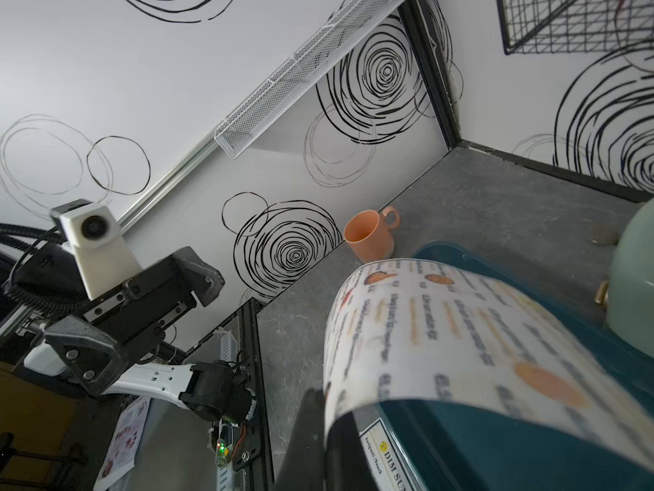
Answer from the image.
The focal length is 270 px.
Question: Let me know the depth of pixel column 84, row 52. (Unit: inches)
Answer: 19.5 inches

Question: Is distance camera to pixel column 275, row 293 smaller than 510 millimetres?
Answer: no

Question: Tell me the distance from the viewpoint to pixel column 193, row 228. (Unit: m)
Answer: 0.706 metres

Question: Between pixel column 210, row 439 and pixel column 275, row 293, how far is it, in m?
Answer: 0.381 metres

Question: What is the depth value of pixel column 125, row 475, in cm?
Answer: 68.5 centimetres

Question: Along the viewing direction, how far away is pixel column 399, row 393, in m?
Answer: 0.062 metres

